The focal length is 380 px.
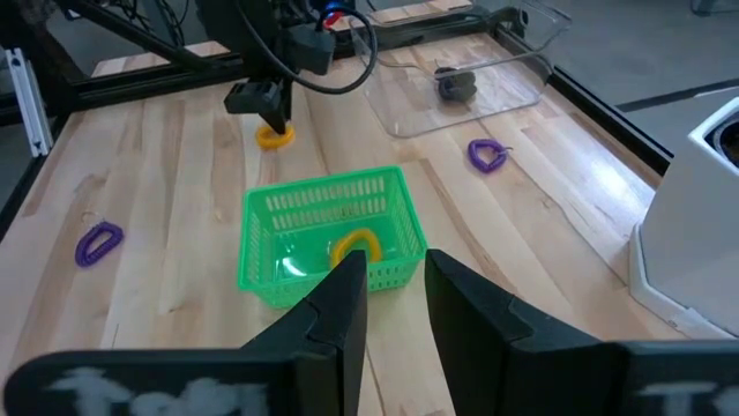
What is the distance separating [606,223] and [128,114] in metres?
0.67

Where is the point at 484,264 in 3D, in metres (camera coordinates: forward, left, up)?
(0.352, -0.109, -0.055)

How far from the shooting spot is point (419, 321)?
0.32 m

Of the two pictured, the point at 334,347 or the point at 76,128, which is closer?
the point at 334,347

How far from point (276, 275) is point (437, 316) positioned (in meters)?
0.29

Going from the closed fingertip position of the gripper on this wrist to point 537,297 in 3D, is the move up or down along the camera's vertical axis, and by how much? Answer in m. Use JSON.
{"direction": "down", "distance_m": 0.061}

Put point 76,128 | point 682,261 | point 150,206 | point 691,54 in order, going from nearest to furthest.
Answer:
point 682,261 → point 150,206 → point 76,128 → point 691,54

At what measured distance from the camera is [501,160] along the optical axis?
1.448 feet

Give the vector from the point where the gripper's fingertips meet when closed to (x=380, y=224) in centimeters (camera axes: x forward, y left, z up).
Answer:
(28.1, -0.2, -0.2)

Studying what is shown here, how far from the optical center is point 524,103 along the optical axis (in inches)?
20.46

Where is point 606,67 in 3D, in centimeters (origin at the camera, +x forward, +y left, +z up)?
(226.1, -145.0, 83.5)

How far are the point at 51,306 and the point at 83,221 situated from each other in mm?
111

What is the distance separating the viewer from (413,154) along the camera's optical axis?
0.47 metres

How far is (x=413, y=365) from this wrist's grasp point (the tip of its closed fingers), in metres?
0.21

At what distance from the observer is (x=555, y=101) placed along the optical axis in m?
0.52

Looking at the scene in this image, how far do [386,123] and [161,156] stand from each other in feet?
1.01

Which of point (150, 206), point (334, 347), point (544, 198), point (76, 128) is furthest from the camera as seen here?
point (76, 128)

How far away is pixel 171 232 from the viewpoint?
40.8 centimetres

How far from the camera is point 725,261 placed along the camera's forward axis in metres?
0.24

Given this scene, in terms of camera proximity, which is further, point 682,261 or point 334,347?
point 682,261

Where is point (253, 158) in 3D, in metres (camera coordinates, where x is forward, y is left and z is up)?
(0.485, 0.148, 0.060)

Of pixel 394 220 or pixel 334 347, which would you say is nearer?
pixel 334 347

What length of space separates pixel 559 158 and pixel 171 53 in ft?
1.92

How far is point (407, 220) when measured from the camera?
340 millimetres

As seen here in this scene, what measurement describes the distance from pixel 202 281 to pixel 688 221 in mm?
400

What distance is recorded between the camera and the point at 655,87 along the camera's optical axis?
2087mm

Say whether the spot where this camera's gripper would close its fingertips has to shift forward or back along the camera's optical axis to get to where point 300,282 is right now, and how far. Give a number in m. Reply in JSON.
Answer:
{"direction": "forward", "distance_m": 0.182}
